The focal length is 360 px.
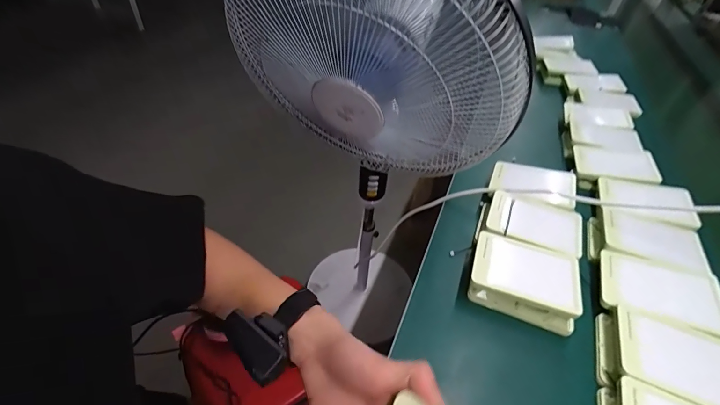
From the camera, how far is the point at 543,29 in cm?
157.8

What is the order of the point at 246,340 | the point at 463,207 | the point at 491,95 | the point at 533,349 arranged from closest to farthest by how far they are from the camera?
1. the point at 246,340
2. the point at 533,349
3. the point at 491,95
4. the point at 463,207

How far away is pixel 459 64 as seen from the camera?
475 millimetres

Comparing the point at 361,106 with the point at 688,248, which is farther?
the point at 688,248

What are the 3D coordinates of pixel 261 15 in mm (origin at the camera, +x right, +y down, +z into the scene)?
(-117, -222, 423)

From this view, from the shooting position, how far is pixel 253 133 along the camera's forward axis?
2.523 ft

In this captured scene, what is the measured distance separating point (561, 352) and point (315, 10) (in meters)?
0.504

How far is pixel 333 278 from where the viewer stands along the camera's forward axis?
1284 millimetres

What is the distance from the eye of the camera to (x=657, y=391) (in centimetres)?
37.1

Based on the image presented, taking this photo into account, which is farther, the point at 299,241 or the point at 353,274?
the point at 353,274

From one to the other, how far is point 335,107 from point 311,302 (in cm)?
24.6

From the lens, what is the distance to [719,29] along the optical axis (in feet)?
4.752

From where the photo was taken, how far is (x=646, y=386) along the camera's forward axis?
0.374 meters

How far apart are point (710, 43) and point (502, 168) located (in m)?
1.604

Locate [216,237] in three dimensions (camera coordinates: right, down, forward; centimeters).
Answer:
(-17.2, 4.2, 42.7)

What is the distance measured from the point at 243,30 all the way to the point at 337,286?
0.966 meters

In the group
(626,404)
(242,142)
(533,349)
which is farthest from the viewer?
(242,142)

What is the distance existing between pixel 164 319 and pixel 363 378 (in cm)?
61.7

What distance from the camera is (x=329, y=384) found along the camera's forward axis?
31.9 cm

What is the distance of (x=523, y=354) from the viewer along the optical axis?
45.1cm

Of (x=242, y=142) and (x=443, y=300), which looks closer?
(x=443, y=300)

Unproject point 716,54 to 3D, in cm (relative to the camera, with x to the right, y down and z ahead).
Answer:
(147.5, -61.2, 147.3)

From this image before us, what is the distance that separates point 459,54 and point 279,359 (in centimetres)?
42.0
